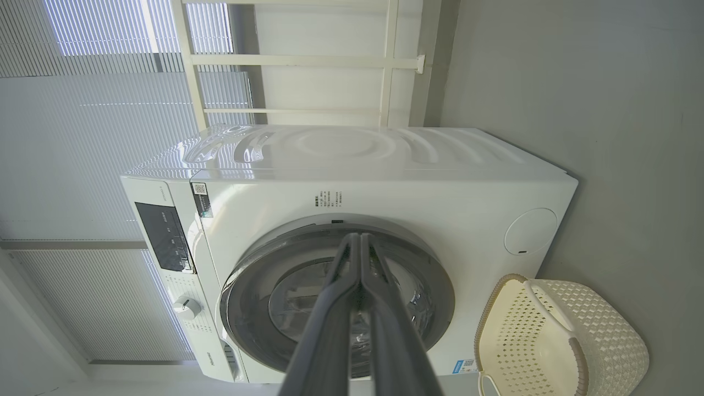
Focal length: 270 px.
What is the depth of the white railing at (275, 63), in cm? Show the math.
Physical size ≈ 91.8 cm
Edges: (184, 65), (424, 60)
Size in the image = √((424 - 184)² + (65 - 60)²) = 240 px
Distance from the camera = focal length × physical size / size in the image = 270 × 91.8 / 240 = 103.3 cm
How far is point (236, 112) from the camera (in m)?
1.166
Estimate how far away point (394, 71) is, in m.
1.153
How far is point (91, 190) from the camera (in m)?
1.297
